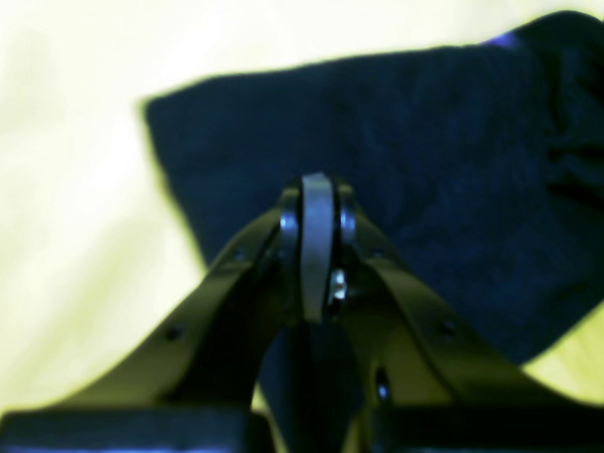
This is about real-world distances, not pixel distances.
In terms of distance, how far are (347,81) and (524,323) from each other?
173mm

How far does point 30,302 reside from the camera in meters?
0.129

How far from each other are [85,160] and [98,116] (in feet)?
0.072

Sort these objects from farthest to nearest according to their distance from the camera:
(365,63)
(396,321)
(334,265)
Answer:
1. (365,63)
2. (334,265)
3. (396,321)

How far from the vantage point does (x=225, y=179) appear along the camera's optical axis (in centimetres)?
16.0

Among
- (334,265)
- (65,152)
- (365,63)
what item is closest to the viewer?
(334,265)

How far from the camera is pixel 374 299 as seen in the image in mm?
82

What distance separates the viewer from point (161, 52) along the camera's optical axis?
0.169 meters

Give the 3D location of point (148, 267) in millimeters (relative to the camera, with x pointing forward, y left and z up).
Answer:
(144, 64, -17)

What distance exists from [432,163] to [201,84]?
0.139 metres

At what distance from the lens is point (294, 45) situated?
0.194 m

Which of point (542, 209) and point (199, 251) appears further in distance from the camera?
point (542, 209)

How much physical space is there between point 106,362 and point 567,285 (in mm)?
256

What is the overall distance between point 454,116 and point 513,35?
11.3cm

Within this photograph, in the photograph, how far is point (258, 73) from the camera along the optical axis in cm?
18.1

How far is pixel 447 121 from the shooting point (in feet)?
0.707

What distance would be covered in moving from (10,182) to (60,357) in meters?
0.072

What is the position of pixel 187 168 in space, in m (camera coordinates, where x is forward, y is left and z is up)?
(0.159, 0.052, 0.027)

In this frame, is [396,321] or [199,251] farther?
[199,251]

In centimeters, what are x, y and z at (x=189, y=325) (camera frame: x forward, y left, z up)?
(6.6, 2.2, -1.9)

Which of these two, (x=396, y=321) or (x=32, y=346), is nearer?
(x=396, y=321)

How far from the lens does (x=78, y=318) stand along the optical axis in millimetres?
132

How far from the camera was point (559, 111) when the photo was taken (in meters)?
0.254
